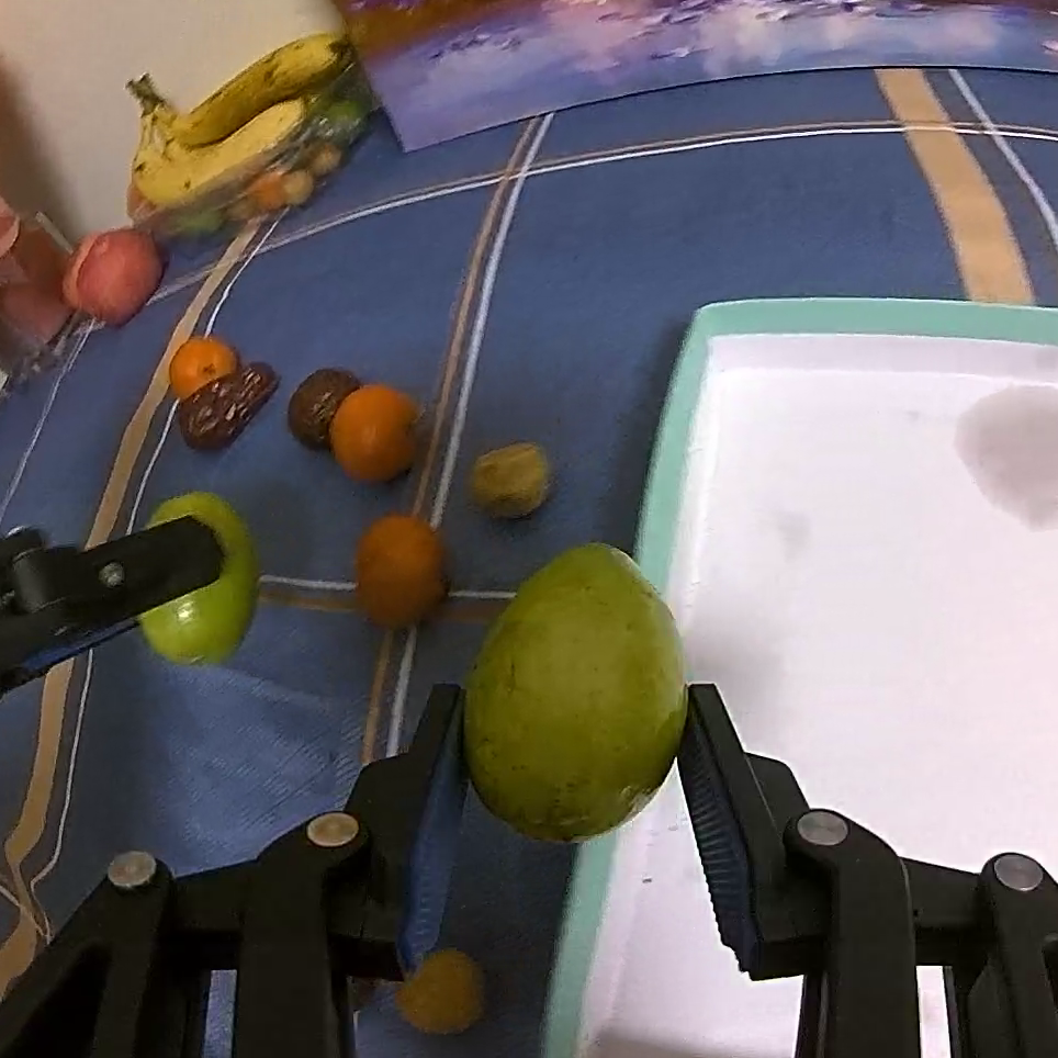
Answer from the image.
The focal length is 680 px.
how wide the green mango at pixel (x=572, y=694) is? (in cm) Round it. 3 cm
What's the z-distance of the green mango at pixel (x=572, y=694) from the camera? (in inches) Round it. 4 in
